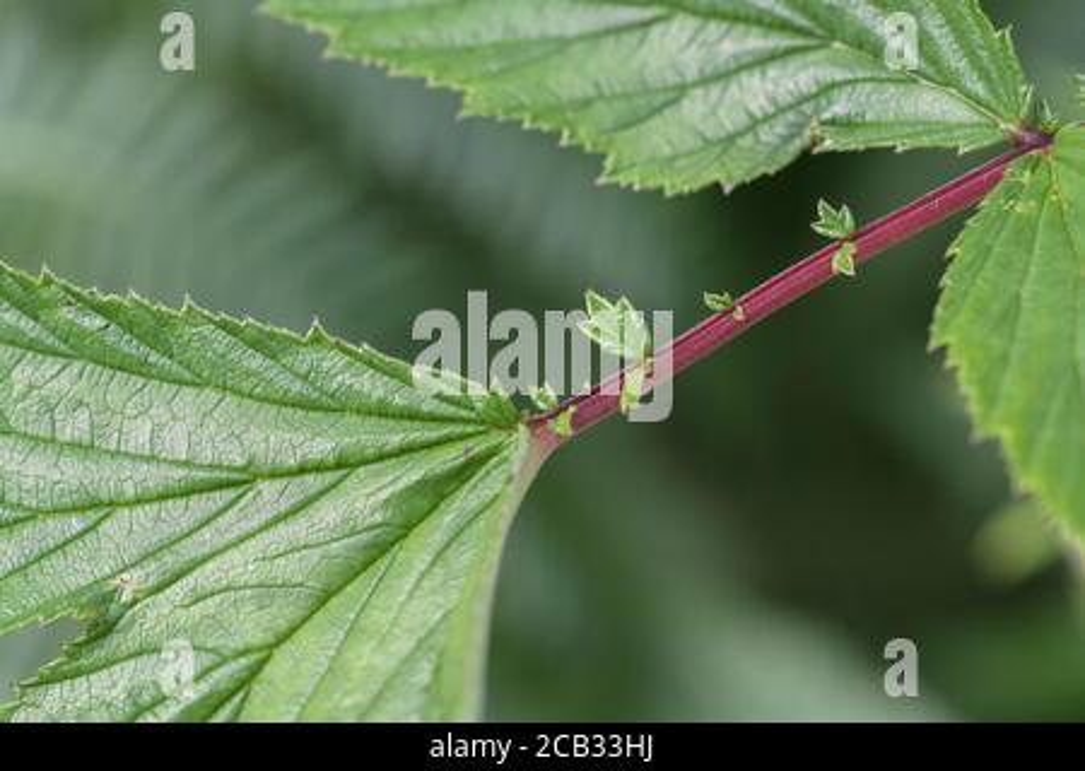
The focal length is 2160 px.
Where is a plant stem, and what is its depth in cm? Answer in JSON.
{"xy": [789, 287], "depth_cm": 13.5}
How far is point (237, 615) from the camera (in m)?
0.14
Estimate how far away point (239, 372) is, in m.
0.14
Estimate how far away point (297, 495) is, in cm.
13.9
